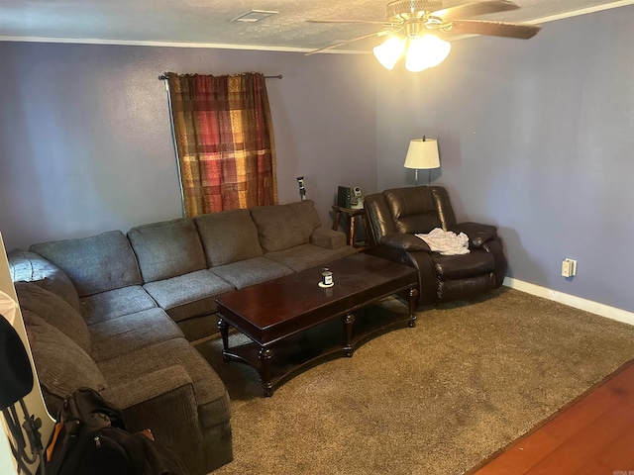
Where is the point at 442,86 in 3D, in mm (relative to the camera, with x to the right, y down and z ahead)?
(1237, -1491, 4383)

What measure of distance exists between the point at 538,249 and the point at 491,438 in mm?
2135

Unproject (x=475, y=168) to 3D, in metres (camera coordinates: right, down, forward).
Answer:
(1.52, -0.66, 4.26)

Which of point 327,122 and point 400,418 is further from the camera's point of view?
point 327,122

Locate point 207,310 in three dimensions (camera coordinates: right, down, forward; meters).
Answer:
(-0.82, 0.55, 3.32)

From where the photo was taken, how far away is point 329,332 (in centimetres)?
341

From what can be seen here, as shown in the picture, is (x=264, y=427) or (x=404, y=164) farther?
(x=404, y=164)

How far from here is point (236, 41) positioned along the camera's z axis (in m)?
3.84

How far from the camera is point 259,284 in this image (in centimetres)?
335

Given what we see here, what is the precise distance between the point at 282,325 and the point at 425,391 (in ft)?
3.12

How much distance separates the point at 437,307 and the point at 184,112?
2.76m

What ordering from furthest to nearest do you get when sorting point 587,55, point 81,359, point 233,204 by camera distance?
point 233,204 → point 587,55 → point 81,359

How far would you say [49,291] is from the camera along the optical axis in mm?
2625

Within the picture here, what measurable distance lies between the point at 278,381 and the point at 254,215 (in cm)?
186

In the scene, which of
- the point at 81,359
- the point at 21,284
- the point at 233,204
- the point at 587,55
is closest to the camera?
the point at 81,359

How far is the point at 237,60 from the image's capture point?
4105 millimetres

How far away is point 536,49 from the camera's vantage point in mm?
3600

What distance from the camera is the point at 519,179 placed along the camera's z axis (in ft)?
12.8

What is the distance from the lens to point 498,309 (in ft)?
12.2

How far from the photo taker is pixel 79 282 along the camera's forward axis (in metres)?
3.29

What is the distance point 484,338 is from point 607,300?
1.12m

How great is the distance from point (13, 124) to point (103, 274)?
1276 mm

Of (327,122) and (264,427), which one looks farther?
(327,122)
